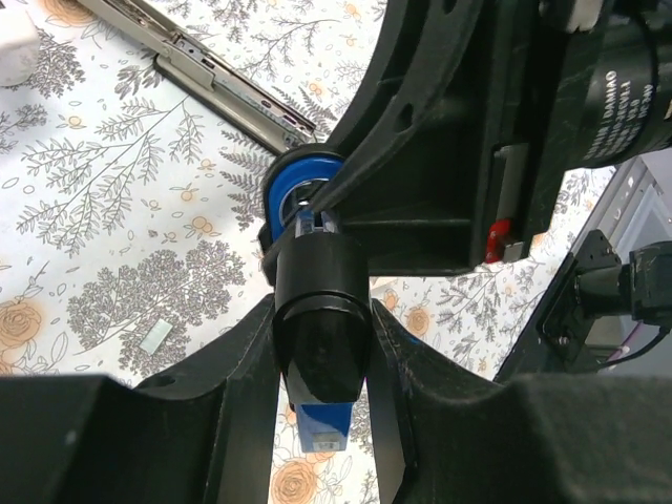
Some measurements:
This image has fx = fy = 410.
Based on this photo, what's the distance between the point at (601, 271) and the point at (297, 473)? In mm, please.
432
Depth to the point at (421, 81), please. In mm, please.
118
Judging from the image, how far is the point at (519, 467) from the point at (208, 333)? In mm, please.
319
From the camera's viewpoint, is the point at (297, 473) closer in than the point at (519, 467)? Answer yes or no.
No
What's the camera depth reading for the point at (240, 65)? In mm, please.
377
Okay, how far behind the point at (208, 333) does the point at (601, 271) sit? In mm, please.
180
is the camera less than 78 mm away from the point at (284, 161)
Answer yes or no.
No
